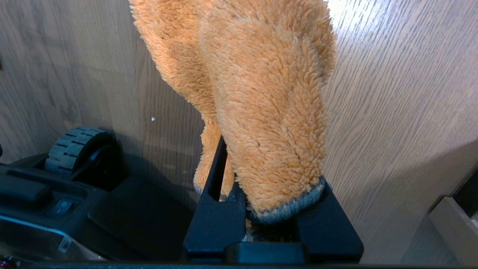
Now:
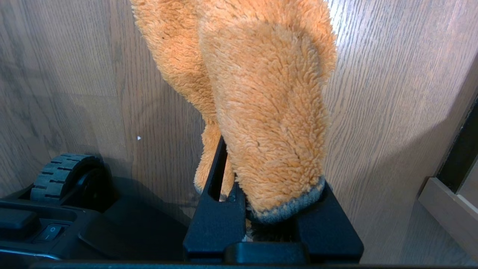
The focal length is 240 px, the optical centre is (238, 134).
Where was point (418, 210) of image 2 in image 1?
[425, 225]
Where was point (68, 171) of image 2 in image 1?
[81, 145]
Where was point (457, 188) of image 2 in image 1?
[473, 213]
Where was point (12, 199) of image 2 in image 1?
[27, 168]
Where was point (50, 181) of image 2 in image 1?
[64, 153]
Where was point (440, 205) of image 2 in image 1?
[451, 227]
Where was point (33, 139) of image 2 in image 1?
[49, 107]
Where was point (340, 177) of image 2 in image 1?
[350, 183]
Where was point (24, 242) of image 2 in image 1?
[37, 215]
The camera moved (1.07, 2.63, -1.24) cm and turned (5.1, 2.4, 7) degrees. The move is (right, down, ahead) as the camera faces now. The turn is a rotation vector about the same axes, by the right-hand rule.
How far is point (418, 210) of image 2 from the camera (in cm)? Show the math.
In image 1: (425, 225)
Lens distortion: too large to triangulate
Depth by eye ~ 53.9 cm
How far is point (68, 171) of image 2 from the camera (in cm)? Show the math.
In image 1: (81, 145)
Lens distortion: small
With the camera's turn undone = (81, 145) rotated by (-5.1, -2.4, -7) degrees = (68, 188)
Parallax in y = 188 - 171 = 17 px
Pixels from centre = 188 - 134 = 54 px
Depth = (focal length * move down - pixels from centre * move ahead) / parallax = (240 * 2.63 - 54 * (-1.24)) / 17 = (631.2 - (-66.96)) / 17 = 698.16 / 17 = 41.1 cm
